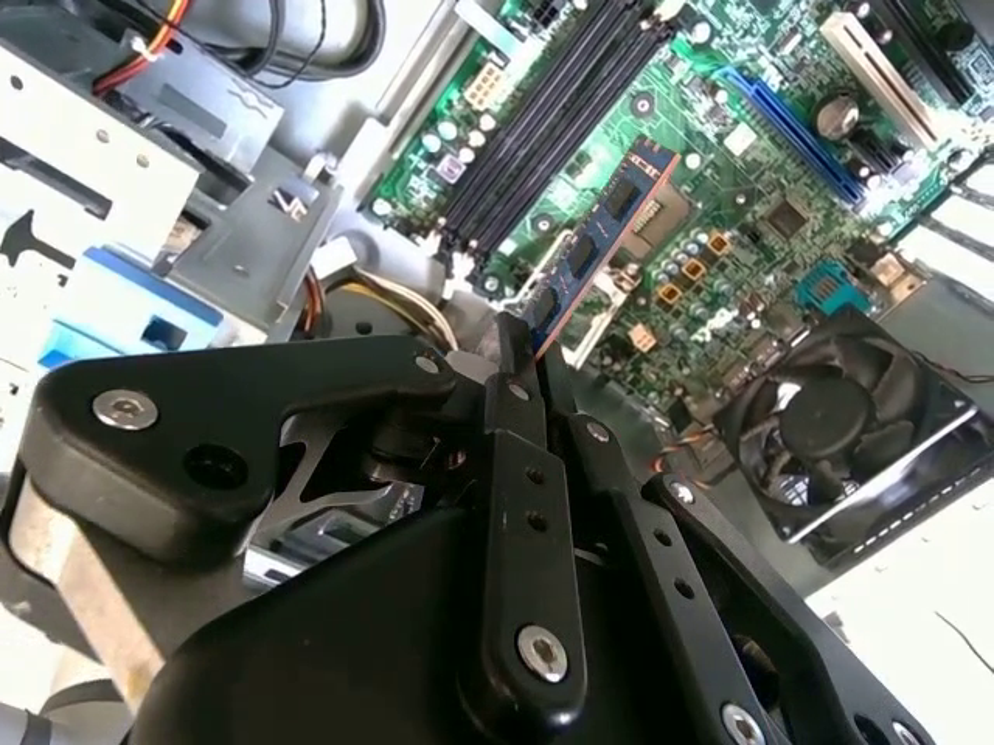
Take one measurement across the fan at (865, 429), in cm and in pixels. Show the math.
Real size ≈ 9.2 cm
Edge pixels: (766, 513), (934, 371)
Size in pixels = √((934 - 766)² + (513 - 371)²) = 220 px
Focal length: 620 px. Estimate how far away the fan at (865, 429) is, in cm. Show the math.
Depth = focal length · real size / size in pixels = 620 · 9.2 / 220 = 25.9 cm
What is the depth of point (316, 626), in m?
0.06
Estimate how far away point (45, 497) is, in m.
0.07
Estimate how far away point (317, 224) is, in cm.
27.2
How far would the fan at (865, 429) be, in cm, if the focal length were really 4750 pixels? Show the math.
Depth = focal length · real size / size in pixels = 4750 · 9.2 / 220 = 198.6 cm
